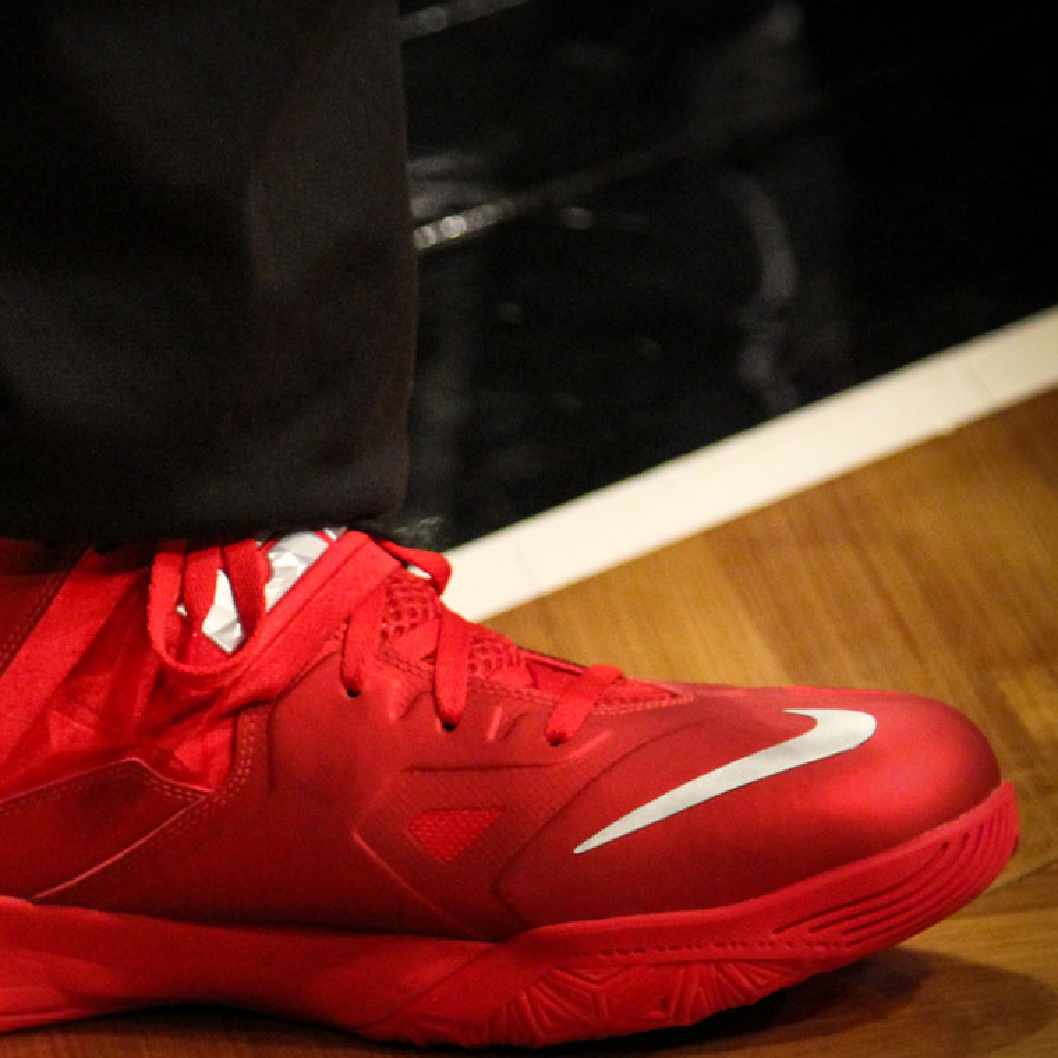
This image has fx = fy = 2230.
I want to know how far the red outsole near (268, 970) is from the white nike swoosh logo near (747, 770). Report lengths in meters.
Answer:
0.124
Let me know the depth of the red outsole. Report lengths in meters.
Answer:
0.539
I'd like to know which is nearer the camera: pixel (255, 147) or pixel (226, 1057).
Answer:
pixel (255, 147)
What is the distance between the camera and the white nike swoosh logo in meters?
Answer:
0.513
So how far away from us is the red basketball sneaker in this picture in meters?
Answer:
0.517
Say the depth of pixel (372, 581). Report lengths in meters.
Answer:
0.526
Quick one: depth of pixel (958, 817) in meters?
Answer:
0.506
